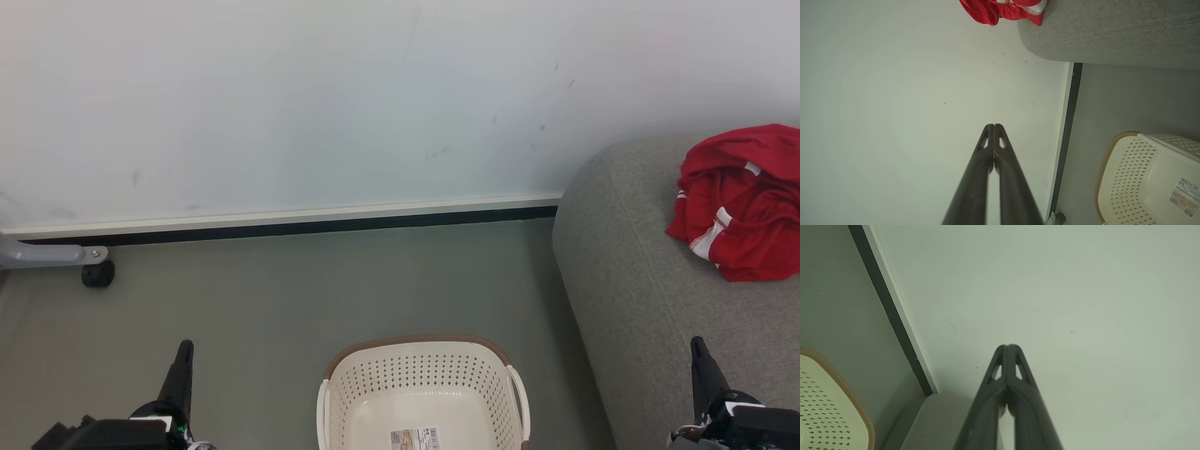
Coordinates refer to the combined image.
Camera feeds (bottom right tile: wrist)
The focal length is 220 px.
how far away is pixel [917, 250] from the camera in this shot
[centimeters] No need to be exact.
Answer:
Around 45 cm.
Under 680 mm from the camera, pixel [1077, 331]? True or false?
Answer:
True.
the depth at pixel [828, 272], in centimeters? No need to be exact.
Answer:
Around 38 cm.
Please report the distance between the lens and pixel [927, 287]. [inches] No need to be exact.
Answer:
Around 19 in.
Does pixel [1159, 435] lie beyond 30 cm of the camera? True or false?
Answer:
True.
